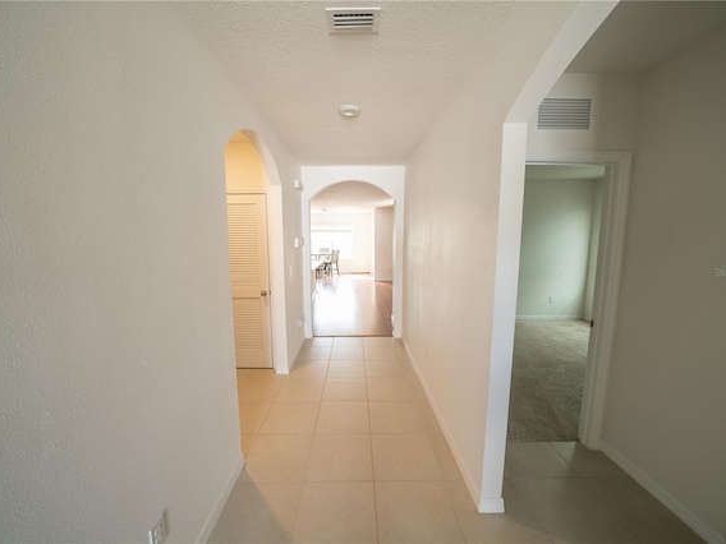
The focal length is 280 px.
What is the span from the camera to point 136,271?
3.02ft

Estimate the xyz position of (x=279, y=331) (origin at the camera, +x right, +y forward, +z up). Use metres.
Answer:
(-0.95, 3.08, -0.66)

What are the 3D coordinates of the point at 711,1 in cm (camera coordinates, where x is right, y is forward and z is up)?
(151, 129, 118)

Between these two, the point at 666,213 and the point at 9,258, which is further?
the point at 666,213

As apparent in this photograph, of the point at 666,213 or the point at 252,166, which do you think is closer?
the point at 666,213

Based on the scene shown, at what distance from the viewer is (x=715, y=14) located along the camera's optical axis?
4.47 feet

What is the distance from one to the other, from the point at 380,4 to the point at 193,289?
1496 mm

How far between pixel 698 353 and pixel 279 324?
309 centimetres

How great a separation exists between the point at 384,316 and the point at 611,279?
3841 mm

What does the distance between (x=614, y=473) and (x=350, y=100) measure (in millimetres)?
3056

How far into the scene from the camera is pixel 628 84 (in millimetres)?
1811

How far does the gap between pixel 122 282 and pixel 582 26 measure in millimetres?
1699

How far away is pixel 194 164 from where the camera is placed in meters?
1.28

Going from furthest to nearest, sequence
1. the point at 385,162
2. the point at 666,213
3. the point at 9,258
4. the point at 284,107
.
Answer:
the point at 385,162 → the point at 284,107 → the point at 666,213 → the point at 9,258

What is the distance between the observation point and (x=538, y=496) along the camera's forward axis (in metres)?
1.71

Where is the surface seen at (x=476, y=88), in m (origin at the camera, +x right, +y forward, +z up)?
(0.63, 1.61, 1.03)

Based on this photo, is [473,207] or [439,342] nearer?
[473,207]

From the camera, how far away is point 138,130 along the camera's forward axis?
93 centimetres

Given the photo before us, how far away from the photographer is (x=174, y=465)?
1.13m

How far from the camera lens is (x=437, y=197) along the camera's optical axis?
2373mm

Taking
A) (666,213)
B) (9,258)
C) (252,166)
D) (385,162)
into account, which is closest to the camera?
(9,258)

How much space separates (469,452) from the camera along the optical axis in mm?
1755

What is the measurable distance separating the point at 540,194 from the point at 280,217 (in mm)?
4732
